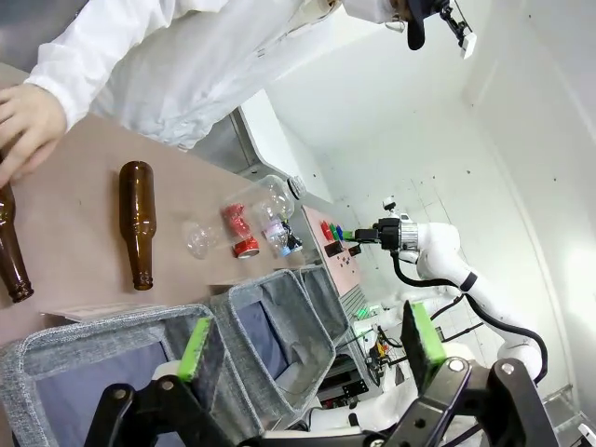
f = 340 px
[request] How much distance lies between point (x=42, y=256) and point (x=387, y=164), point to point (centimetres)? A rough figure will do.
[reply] 353 centimetres
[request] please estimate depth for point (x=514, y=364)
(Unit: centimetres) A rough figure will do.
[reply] 8 centimetres
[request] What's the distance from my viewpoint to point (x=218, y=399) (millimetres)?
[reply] 414 millimetres
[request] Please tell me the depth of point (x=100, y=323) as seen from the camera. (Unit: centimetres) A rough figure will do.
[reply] 26 centimetres
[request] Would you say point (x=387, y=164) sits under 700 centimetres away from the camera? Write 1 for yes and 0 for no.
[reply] 1
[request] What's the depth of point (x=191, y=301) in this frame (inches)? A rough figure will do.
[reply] 21 inches
